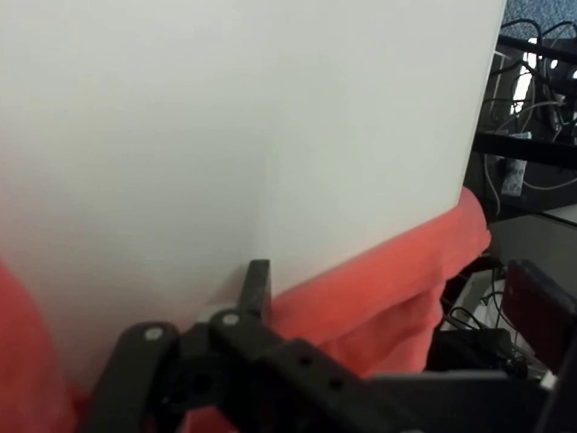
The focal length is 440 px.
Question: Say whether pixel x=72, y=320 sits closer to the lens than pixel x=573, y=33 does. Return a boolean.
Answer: true

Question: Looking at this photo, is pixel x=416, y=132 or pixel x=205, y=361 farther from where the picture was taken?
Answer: pixel x=416, y=132

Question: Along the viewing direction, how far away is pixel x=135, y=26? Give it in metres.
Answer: 0.126 m

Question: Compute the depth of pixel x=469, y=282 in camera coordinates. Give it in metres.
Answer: 1.073 m

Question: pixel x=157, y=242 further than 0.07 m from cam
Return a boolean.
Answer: true

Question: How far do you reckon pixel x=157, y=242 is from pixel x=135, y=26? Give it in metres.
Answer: 0.066 m

